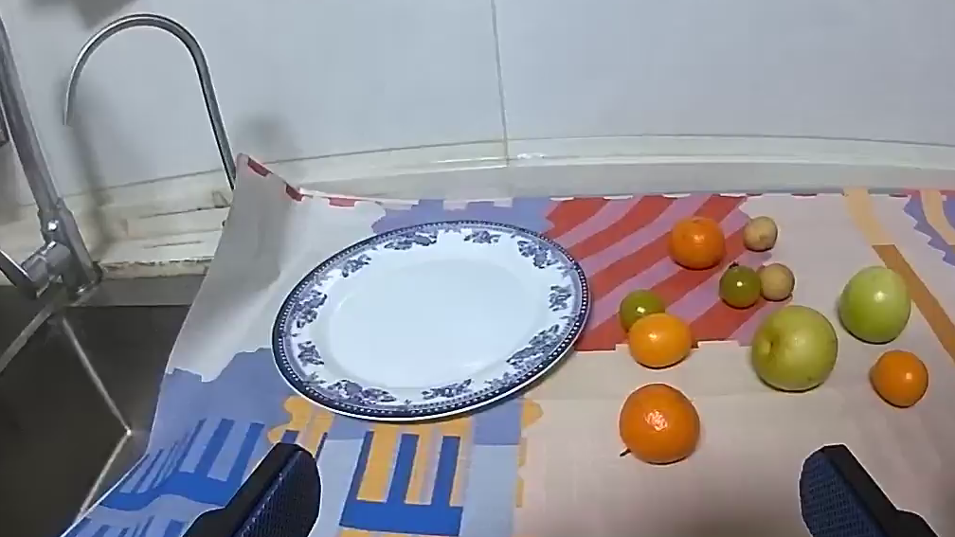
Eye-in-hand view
**Question:** If the orange @ x=658, y=420 stays put, which way does the tap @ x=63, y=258 go to reach it, right or left?
**Answer:** right

**Question:** Seen in the photo, is the plate @ x=426, y=321 positioned left or right of the tap?
**Answer:** right

**Question:** With respect to the tap, where is the orange @ x=658, y=420 in depth from the camera: farther or closer?
**Answer:** closer

**Question:** Looking at this image, is the orange @ x=658, y=420 narrow enough for a gripper whose fingers open to 0.083 m? Write 1 for yes and 0 for no.
**Answer:** 1

**Question:** To be placed on the tap, does the orange @ x=658, y=420 have to go down or up in the frame?
**Answer:** up

**Question:** If someone slid the orange @ x=658, y=420 over to the plate @ x=426, y=321, would it travel up or down in the frame?
**Answer:** up

